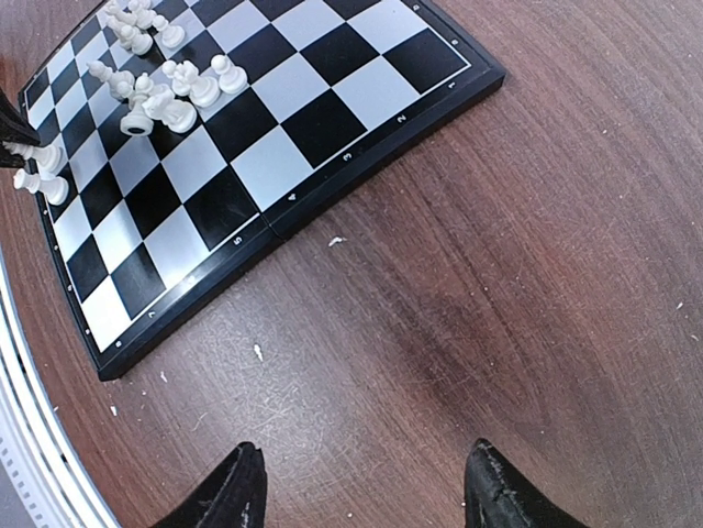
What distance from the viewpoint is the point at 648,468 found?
0.481 feet

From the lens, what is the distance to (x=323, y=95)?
0.173 metres

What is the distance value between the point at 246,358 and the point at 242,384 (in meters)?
0.015

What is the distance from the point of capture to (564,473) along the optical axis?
0.155 meters

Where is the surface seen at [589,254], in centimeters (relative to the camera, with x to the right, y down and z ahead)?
(11.8, -0.3, 16.5)

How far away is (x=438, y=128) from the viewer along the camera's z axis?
0.577 ft

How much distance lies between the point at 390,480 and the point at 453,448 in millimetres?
36

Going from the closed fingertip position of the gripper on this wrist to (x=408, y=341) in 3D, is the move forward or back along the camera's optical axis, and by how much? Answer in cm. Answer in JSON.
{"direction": "forward", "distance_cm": 8.1}

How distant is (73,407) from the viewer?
7.76 inches

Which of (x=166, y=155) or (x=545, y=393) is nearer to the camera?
(x=545, y=393)

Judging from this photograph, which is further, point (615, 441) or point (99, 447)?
point (99, 447)

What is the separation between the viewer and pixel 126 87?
0.609 feet

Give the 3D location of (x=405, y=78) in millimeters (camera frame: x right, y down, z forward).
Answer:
(24, -90, 168)

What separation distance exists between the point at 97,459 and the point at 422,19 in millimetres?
346

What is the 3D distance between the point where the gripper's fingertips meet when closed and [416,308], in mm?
92

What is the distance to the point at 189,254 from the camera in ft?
0.574

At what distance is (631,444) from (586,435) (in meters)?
0.034

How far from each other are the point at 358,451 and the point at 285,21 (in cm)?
23.6

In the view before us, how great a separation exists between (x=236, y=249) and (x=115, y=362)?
0.102 m

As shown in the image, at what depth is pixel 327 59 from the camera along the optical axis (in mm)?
174

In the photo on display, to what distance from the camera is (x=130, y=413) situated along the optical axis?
19.0cm

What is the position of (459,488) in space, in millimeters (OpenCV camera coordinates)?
(53, 117, 163)

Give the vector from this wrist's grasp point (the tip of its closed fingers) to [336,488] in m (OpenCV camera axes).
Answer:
(-0.012, 0.065, 0.079)

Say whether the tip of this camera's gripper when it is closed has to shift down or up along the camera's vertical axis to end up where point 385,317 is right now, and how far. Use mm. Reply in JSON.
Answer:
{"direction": "up", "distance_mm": 28}

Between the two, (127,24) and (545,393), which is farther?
(127,24)
